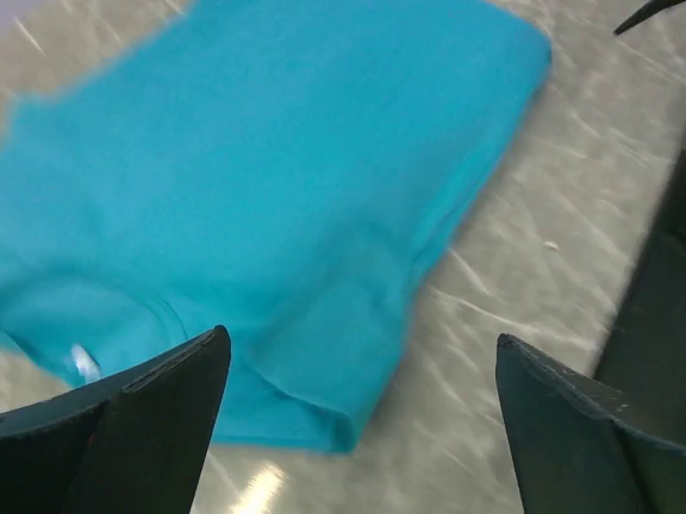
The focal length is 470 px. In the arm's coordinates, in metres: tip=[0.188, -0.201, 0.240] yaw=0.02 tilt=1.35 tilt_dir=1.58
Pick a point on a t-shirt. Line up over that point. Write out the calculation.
T-shirt: pixel (275, 179)
Spot straight below the gripper: (359, 448)
Offset right in the image ≈ -0.087 m
Offset up in the image ≈ 0.240 m
Image right, in the arm's axes = (cos(yaw), sin(yaw)) = (cos(0.02), sin(0.02)) = (1.000, 0.020)
Image up, in the arm's axes = (-sin(yaw), cos(yaw)) = (-0.020, 1.000)
Move = offset right × image right + offset up × image up = -0.087 × (1.000, 0.020) + 0.240 × (-0.020, 1.000) = (-0.092, 0.238) m
Target = tip + move = (0.188, -0.201) + (-0.092, 0.238) = (0.096, 0.037) m
Length of the move = √((-0.092)² + 0.238²) = 0.255 m
Lined up to begin with (within 0.02 m)? 0.255 ≥ 0.02, so no
